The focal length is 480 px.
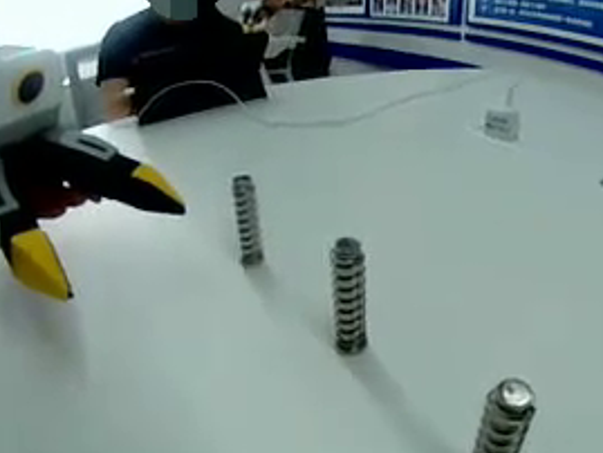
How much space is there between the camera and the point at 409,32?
3.314 meters

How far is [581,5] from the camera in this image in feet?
6.324

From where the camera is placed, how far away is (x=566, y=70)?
84.69 inches

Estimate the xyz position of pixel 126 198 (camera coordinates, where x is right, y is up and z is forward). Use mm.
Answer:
(-121, 23, 313)

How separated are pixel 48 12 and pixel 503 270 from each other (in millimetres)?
4540

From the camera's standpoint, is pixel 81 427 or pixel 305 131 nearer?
pixel 81 427

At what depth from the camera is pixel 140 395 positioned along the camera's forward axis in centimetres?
21.3

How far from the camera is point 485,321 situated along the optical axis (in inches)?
9.34

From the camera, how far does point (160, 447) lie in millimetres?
183

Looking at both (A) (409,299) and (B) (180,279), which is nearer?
(A) (409,299)

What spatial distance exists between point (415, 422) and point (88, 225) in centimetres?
34.3

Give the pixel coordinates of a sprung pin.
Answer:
(501,440)

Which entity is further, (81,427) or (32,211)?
(32,211)

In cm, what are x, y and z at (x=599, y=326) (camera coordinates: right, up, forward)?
(16.7, -5.2, 22.4)

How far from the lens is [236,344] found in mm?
241

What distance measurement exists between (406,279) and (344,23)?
4.322m

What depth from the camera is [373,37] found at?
3772 millimetres

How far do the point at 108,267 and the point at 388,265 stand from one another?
20.1 cm
